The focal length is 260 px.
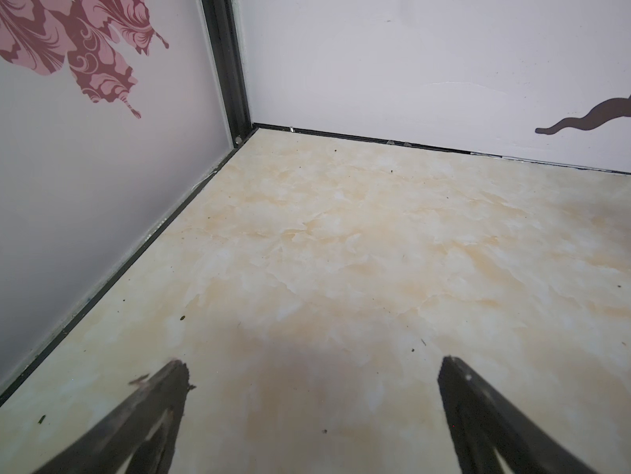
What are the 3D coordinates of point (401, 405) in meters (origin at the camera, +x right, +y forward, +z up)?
(0.054, 0.172, -0.099)

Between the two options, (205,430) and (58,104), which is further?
(58,104)

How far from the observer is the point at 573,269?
243mm

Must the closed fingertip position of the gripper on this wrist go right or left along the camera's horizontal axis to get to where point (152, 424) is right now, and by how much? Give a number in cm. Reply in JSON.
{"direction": "left", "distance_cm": 4.5}

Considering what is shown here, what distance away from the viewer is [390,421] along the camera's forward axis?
16.7 centimetres

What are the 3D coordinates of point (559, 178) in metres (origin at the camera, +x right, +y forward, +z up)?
(0.310, 0.339, 0.070)

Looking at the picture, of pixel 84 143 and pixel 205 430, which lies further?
pixel 84 143

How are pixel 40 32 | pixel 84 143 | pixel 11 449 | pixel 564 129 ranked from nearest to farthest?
pixel 11 449 < pixel 40 32 < pixel 84 143 < pixel 564 129

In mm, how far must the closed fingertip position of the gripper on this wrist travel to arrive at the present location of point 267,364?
103

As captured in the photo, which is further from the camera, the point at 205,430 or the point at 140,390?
the point at 205,430

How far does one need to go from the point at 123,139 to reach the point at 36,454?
256mm

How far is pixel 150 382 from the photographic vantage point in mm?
79

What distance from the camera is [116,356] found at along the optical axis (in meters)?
0.190

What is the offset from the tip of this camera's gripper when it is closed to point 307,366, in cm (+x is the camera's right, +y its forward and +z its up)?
(-0.3, 9.1, -3.7)

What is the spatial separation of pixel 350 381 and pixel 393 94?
1.222 ft

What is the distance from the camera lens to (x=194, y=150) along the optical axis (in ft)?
1.263

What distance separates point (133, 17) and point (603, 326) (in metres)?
0.501

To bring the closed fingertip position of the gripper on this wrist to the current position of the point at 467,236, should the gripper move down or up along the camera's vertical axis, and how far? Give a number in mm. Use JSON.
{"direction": "up", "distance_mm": 48}

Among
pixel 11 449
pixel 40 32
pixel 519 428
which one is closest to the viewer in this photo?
pixel 519 428

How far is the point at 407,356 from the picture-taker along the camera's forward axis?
192 millimetres

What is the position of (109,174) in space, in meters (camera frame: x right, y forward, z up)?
(-0.219, 0.274, 0.062)

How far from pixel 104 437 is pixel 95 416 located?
149 mm

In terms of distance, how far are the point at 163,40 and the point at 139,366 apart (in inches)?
13.11

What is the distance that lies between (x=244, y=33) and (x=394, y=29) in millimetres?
222

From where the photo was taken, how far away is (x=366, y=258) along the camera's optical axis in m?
0.252

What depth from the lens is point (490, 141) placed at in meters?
0.399

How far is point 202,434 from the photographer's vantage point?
0.529 feet
